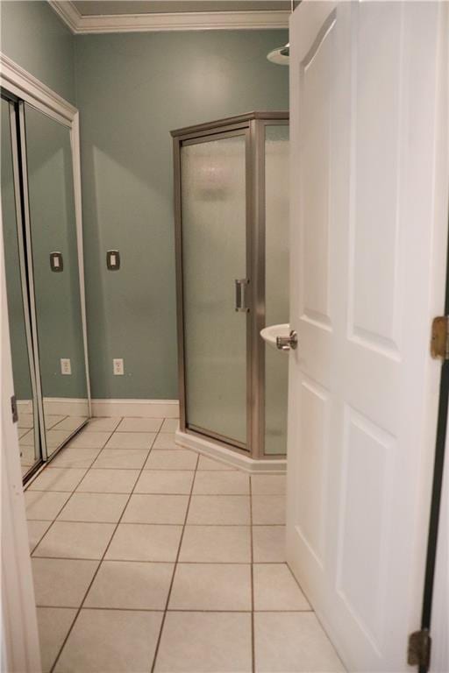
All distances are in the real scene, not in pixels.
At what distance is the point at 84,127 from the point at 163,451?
2.20m

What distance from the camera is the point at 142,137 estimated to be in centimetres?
339

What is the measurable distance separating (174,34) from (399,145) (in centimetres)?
279

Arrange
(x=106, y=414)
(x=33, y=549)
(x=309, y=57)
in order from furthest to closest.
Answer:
(x=106, y=414) > (x=33, y=549) > (x=309, y=57)

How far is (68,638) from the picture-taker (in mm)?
1617

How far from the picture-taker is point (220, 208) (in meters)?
2.76

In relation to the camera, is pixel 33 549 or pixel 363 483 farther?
pixel 33 549

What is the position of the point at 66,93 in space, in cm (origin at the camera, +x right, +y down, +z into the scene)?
(-100, -154, 320)

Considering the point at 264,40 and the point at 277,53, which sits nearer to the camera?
the point at 277,53

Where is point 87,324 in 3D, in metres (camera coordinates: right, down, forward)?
(-0.98, -0.08, 3.59)

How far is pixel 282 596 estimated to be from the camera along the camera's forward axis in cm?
179

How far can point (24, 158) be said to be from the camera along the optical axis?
2.64 metres

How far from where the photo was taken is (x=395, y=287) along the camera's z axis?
1114 millimetres

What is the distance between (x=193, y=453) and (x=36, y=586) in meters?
1.31

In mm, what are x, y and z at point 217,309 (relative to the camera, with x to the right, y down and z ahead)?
(-38, -153, 2889)

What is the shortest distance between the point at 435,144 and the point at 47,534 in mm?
2100

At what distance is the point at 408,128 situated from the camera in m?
1.03

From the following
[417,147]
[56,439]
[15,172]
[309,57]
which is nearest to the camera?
[417,147]

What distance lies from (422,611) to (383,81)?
119cm

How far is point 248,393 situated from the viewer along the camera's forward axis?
2775 millimetres

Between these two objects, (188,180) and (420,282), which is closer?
(420,282)

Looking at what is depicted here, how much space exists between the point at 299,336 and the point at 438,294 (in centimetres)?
75

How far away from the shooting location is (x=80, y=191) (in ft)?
11.2
